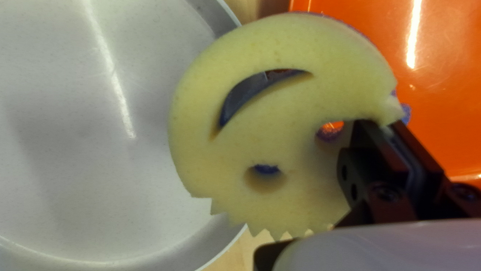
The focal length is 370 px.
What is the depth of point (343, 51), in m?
0.13
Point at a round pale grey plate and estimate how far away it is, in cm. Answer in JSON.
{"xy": [45, 126], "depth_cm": 24.0}
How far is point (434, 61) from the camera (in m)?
0.23
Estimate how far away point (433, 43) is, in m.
0.23
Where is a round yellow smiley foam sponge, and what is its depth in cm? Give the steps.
Position in the image: (283, 126)
Opposite edges: (225, 212), (336, 20)
Apparent size = sqrt((336 - 225)^2 + (212 - 20)^2) = 222 px
True size: about 9.5 cm
Distance = focal length * true size / apparent size = 370 * 9.5 / 222 = 15.8 cm
